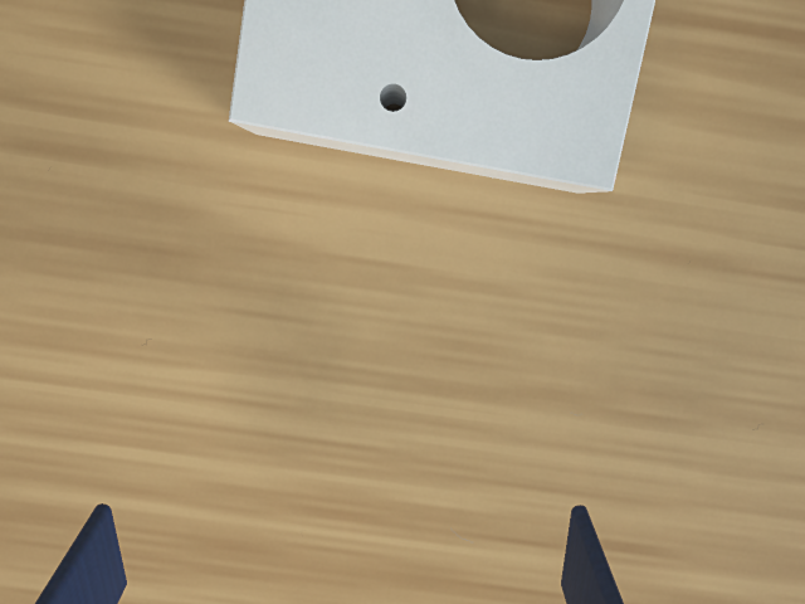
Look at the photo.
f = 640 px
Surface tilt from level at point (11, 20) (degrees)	0 degrees
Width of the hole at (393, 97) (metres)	0.006 metres
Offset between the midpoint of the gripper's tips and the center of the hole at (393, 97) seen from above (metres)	0.088 metres
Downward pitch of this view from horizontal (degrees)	81 degrees
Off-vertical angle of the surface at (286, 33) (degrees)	90 degrees
